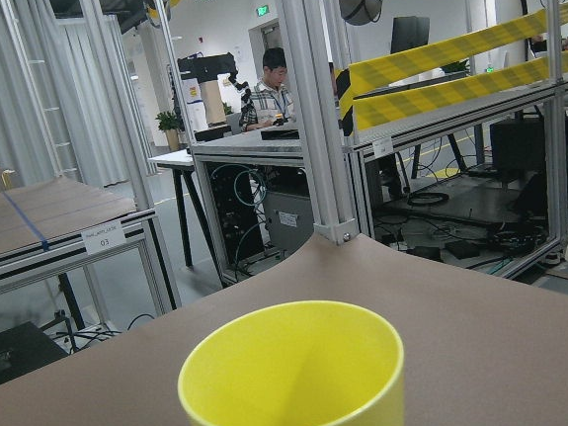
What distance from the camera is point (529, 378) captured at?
269 mm

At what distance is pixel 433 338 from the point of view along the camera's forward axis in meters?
0.326

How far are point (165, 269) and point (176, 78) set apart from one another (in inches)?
56.16

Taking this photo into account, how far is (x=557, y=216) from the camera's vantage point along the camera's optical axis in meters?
2.165

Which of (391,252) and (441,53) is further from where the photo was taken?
(441,53)

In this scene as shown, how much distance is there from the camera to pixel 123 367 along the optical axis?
1.226ft

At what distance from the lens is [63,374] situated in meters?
0.380

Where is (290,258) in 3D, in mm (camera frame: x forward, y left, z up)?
(530, -8, -53)

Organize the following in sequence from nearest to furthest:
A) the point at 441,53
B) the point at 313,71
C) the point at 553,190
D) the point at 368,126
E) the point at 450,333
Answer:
the point at 450,333 < the point at 313,71 < the point at 368,126 < the point at 441,53 < the point at 553,190

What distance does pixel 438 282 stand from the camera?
15.99 inches

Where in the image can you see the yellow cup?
(294,376)

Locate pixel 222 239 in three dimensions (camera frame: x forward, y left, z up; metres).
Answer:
(2.441, 0.326, -0.142)

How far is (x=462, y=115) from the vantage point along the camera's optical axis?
162.7 centimetres

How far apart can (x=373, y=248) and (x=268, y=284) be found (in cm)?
12.7

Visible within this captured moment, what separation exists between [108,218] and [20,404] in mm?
673

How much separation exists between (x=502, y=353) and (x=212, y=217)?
2154 mm

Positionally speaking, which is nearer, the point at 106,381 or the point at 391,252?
the point at 106,381

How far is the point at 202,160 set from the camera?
88.59 inches
